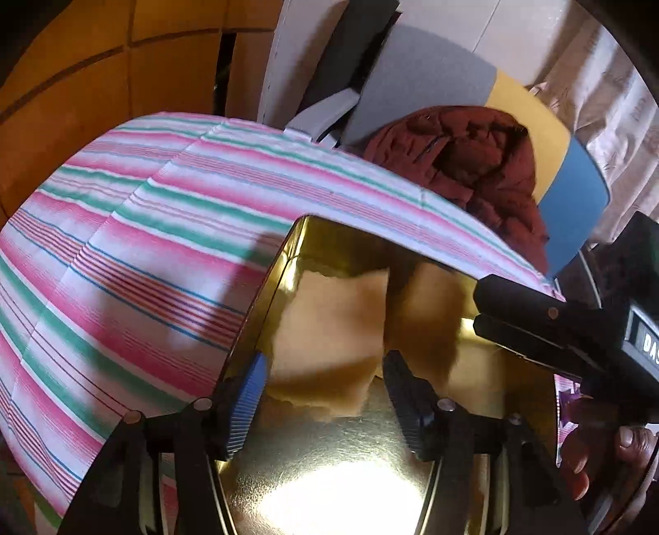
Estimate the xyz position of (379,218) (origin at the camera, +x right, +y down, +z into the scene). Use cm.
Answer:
(6.4, -7.9, 27.8)

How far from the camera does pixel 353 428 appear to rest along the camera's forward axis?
6.06 inches

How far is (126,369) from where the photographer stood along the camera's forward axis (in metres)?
0.132

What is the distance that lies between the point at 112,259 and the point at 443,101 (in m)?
0.884

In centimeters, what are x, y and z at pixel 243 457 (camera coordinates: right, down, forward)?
(-5.0, 10.7, 12.7)

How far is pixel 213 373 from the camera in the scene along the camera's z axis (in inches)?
6.01

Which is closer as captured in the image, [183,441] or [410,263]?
[183,441]

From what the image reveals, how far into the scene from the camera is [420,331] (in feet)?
0.671

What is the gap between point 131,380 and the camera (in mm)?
129

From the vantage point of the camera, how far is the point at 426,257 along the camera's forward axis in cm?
18.4

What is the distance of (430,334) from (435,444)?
155 mm

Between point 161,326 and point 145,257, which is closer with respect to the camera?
point 161,326

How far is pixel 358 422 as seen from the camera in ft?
0.514

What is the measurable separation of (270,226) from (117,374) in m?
0.186

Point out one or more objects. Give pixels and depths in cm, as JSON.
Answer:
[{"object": "gold tin", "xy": [329, 489], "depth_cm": 12.7}, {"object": "striped tabletop", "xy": [123, 254], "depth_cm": 17.3}]

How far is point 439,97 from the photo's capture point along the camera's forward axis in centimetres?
56.3

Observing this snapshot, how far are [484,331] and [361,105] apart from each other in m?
0.800

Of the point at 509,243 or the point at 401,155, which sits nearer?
the point at 509,243
